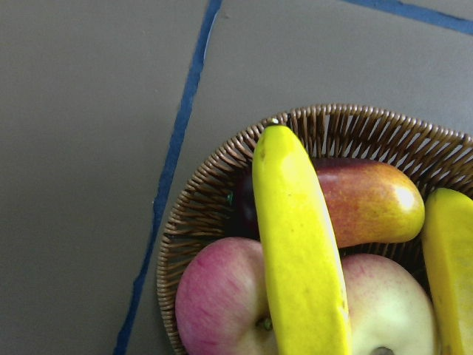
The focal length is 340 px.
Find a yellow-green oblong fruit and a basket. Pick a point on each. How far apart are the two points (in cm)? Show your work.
Yellow-green oblong fruit: pixel (303, 265), depth ≈ 16.5 cm
Basket: pixel (434, 154), depth ≈ 22.4 cm
Offset across the image ≈ 11.3 cm
Depth offset = 22.4 − 16.5 = 5.9 cm
Total distance = √(offset across the image² + depth offset²) = √(11.3² + 5.9²) = 12.7 cm
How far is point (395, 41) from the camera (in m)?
0.25
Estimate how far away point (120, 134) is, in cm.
26.9
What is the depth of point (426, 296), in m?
0.20
